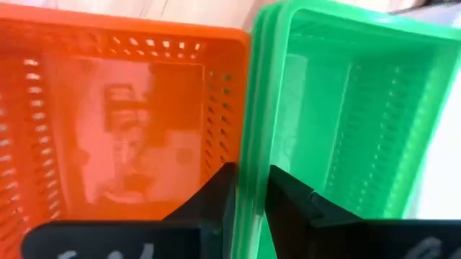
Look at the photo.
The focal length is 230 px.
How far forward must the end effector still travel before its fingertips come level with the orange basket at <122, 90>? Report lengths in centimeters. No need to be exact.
Around 8 centimeters forward.
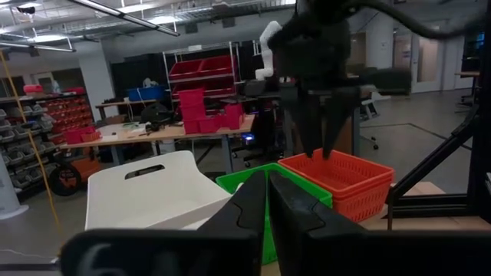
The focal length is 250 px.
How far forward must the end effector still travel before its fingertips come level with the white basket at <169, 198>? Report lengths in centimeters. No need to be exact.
Around 23 centimeters forward.
